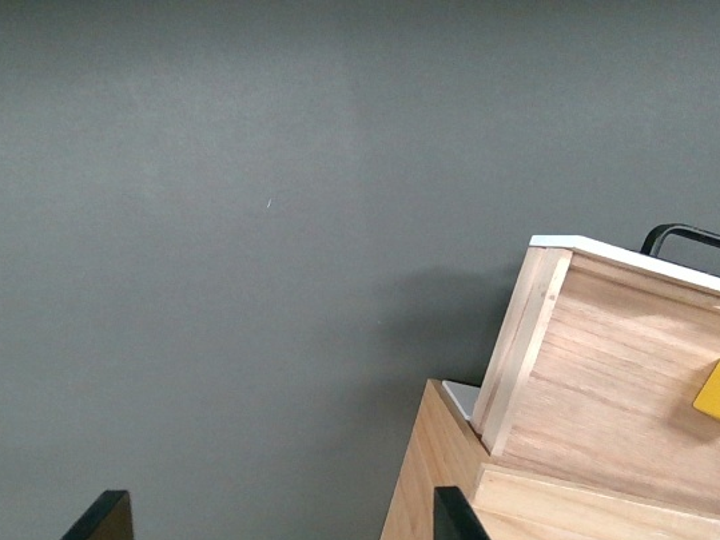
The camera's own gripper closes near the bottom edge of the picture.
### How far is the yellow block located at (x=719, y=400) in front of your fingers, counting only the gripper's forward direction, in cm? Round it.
27 cm or so.

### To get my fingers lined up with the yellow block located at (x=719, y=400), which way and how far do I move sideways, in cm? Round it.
Roughly 35 cm right.

